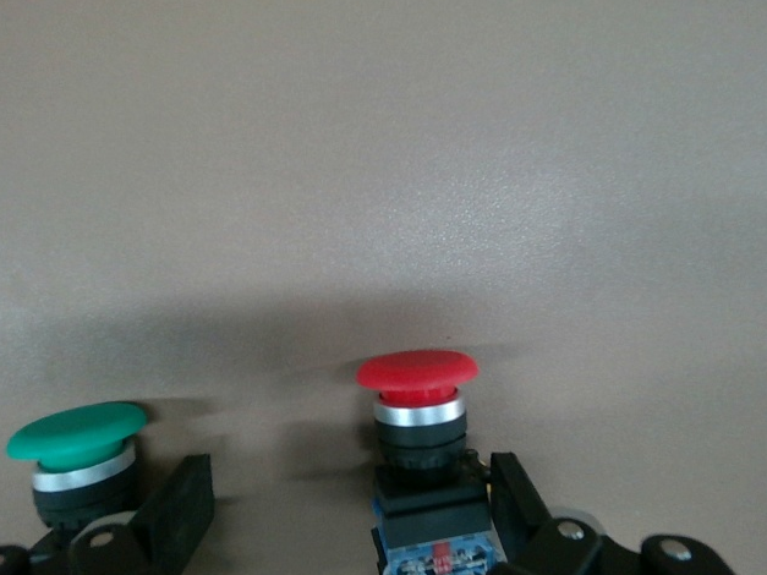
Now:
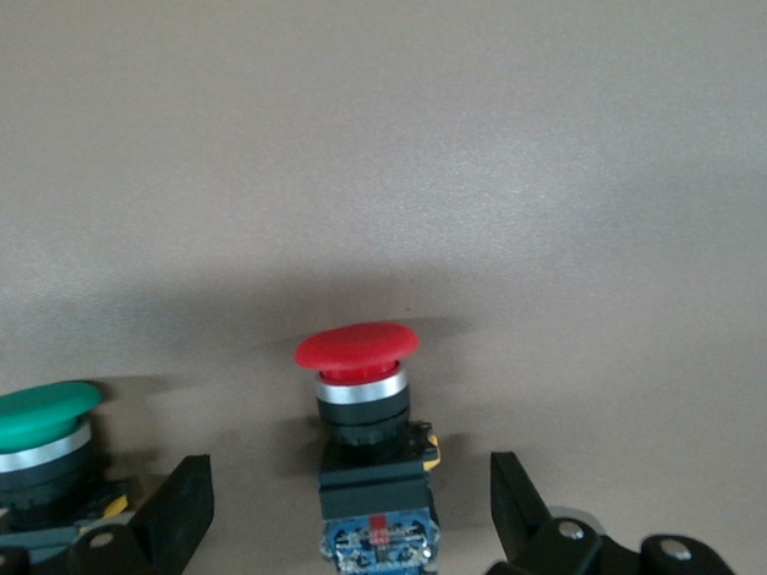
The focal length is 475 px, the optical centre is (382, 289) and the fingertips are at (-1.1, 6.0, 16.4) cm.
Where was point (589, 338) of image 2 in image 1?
[626, 368]
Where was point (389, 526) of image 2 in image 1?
[452, 553]
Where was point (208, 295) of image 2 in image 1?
[253, 320]
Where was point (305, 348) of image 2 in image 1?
[366, 370]
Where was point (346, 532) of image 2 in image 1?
[411, 562]
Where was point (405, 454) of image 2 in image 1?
[465, 477]
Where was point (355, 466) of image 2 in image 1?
[418, 491]
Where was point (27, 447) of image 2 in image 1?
[77, 467]
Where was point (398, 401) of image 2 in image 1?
[457, 426]
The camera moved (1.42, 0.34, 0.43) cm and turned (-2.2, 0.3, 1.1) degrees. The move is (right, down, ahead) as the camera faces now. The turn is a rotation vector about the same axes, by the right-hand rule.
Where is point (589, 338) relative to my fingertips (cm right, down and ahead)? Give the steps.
In image 1: (626, 368)
Lens distortion: small
Without the rotation = (626, 368) rotated by (2.2, -0.3, -1.1) degrees = (623, 345)
Disparity in x = 623 - 589 = 34 px
Pixels from centre = 623 - 382 = 241 px
Depth = (focal length · move right - pixels from centre · move ahead) / disparity = (475 · 1.42 - 241 · 0.43) / 34 = (674.5 - 103.63) / 34 = 570.87 / 34 = 16.8 cm
Right of the camera = (x - centre x) · depth / focal length = (589 - 382) · 16.8 / 475 = 7.3 cm
Down from the camera = (y - centre y) · depth / focal length = (338 - 289) · 16.8 / 475 = 1.7 cm
From the fingertips = (right, down, depth) - fingertips = (7.3, 1.7, 16.8) - (-1.1, 6.0, 16.4) = (8.4, -4.3, 0.4) cm
Between the fingers? no
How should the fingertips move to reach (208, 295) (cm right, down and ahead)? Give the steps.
In image 1: (253, 320)
Lens distortion: small
Without the rotation = (253, 320) rotated by (2.2, -0.3, -1.1) degrees = (251, 304)
Disparity in x = 251 - 208 = 43 px
Pixels from centre = 251 - 382 = -131 px
Depth = (focal length · move right - pixels from centre · move ahead) / disparity = (475 · 1.42 - (-131) · 0.43) / 43 = (674.5 - (-56.33)) / 43 = 730.83 / 43 = 17.0 cm
Right of the camera = (x - centre x) · depth / focal length = (208 - 382) · 17.0 / 475 = -6.2 cm
Down from the camera = (y - centre y) · depth / focal length = (295 - 289) · 17.0 / 475 = 0.2 cm
From the fingertips = (right, down, depth) - fingertips = (-6.2, 0.2, 17.0) - (-1.1, 6.0, 16.4) = (-5.1, -5.8, 0.6) cm
Between the fingers? no
